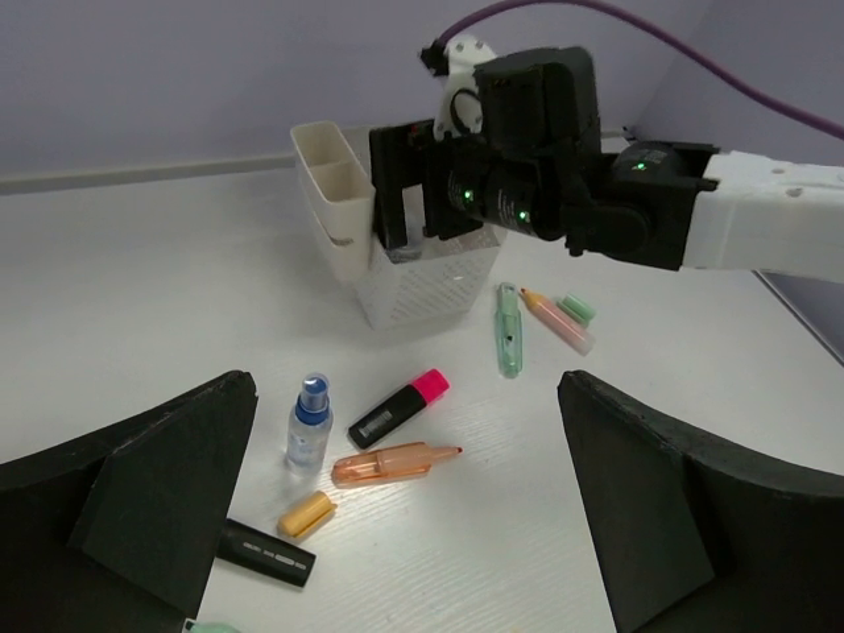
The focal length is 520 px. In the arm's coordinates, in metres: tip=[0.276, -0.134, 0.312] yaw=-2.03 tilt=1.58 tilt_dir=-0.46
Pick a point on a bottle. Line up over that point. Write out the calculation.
Bottle: pixel (309, 420)
Going straight down, the gripper lands at: (325, 599)
Error right in the image ≈ -0.029 m
Error up in the image ≈ 0.092 m
Image right, in the arm's axes = (cos(yaw), sin(yaw)) = (cos(-2.03), sin(-2.03)) = (-0.443, -0.896)
Image up, in the arm's axes = (-sin(yaw), cos(yaw)) = (0.896, -0.443)
Move = error right * image right + error up * image up = -0.029 * (-0.443, -0.896) + 0.092 * (0.896, -0.443) = (0.095, -0.015) m
Goal = tip + move = (0.276, -0.134) + (0.095, -0.015) = (0.371, -0.149) m
Length of the move = sqrt(0.095^2 + (-0.015)^2) = 0.096 m
Already lined up (within 0.02 m)? 0.096 >= 0.02, so no
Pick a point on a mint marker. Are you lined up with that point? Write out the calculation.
Mint marker: pixel (508, 330)
Going straight down, the gripper lands at: (325, 599)
Error right in the image ≈ 0.164 m
Error up in the image ≈ 0.268 m
Image right, in the arm's axes = (cos(yaw), sin(yaw)) = (cos(-2.03), sin(-2.03)) = (-0.443, -0.896)
Image up, in the arm's axes = (-sin(yaw), cos(yaw)) = (0.896, -0.443)
Move = error right * image right + error up * image up = 0.164 * (-0.443, -0.896) + 0.268 * (0.896, -0.443) = (0.167, -0.266) m
Goal = tip + move = (0.276, -0.134) + (0.167, -0.266) = (0.443, -0.400) m
Length of the move = sqrt(0.167^2 + (-0.266)^2) = 0.314 m
Lined up (within 0.02 m)? 0.314 >= 0.02, so no
